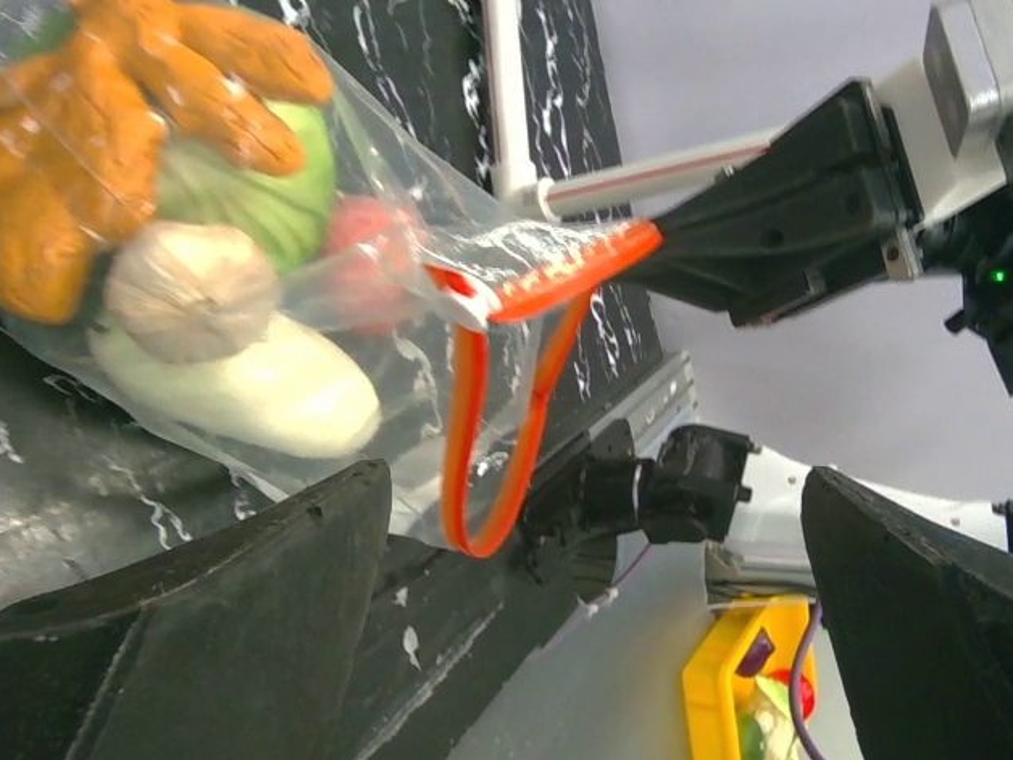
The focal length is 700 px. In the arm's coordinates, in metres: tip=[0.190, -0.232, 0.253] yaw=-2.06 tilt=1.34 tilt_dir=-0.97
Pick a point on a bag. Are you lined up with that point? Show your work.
Bag: at (237, 257)
Where the gripper would land if lowered straight down: (23, 486)
Offset right in the image ≈ 0.004 m
Offset up in the image ≈ 0.072 m
Image right, in the arm's axes = (cos(yaw), sin(yaw)) = (cos(-2.06), sin(-2.06)) = (-0.470, -0.883)
Image up, in the arm's axes = (-sin(yaw), cos(yaw)) = (0.883, -0.470)
Move = offset right × image right + offset up × image up = 0.004 × (-0.470, -0.883) + 0.072 × (0.883, -0.470) = (0.062, -0.037) m
New position = tip + move = (0.190, -0.232) + (0.062, -0.037) = (0.252, -0.269) m
Distance to move = √(0.062² + (-0.037)²) = 0.072 m
Lined up (within 0.02 m)? 0.072 ≥ 0.02, so no
